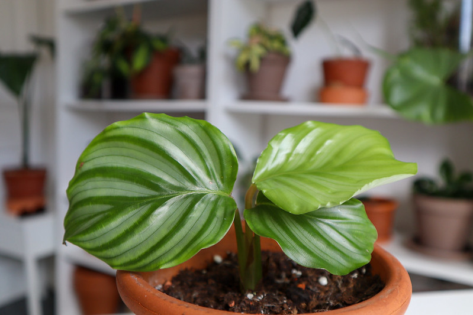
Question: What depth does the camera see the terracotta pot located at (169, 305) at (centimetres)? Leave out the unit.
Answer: 26.6

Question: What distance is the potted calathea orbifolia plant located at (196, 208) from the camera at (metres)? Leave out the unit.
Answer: 0.286

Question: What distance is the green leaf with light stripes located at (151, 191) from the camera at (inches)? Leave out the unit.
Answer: 11.3

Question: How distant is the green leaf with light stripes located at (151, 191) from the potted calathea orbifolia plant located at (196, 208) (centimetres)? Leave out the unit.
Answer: 2.5

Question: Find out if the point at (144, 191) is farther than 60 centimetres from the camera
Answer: Nope.

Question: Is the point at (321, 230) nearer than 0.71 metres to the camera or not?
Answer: Yep.

